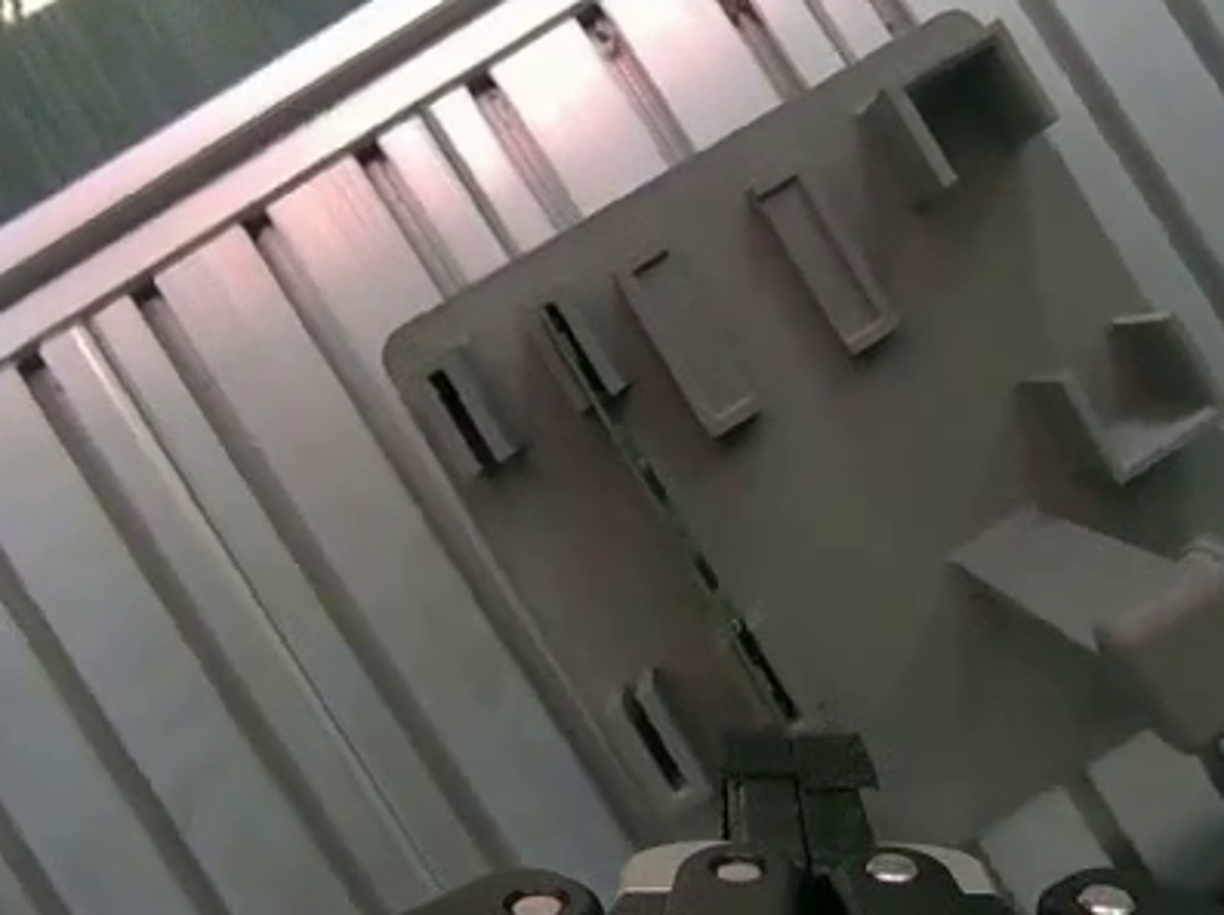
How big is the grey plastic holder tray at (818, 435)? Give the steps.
Actual size ≈ 21.5 cm
Edge pixels: (675, 168), (1037, 788)
Apparent size = √((1037 - 675)² + (788 - 168)²) = 718 px
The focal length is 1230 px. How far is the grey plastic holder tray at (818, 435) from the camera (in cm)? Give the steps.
Distance = focal length · actual size / apparent size = 1230 · 21.5 / 718 = 36.8 cm
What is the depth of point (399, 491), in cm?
36.7
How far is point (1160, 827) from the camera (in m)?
0.370
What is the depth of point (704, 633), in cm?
36.0
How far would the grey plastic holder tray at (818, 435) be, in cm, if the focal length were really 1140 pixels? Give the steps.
Distance = focal length · actual size / apparent size = 1140 · 21.5 / 718 = 34.1 cm
